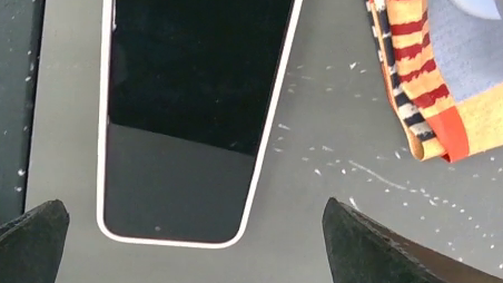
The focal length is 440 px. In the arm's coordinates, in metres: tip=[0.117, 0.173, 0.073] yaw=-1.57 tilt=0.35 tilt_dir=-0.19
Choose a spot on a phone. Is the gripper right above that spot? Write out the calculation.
Phone: at (201, 78)
Where the gripper would land: (187, 136)
Error right in the image ≈ 0.006 m
Error up in the image ≈ 0.027 m
Image right, in the arm's axes = (cos(yaw), sin(yaw)) = (cos(-1.57), sin(-1.57)) = (0.001, -1.000)
Image up, in the arm's axes = (-sin(yaw), cos(yaw)) = (1.000, 0.001)
Move = error right × image right + error up × image up = 0.006 × (0.001, -1.000) + 0.027 × (1.000, 0.001) = (0.027, -0.006) m
New position = tip + move = (0.117, 0.173) + (0.027, -0.006) = (0.144, 0.167) m
Length of the move = √(0.027² + (-0.006)²) = 0.028 m
Lined up (within 0.02 m)? 0.028 ≥ 0.02, so no
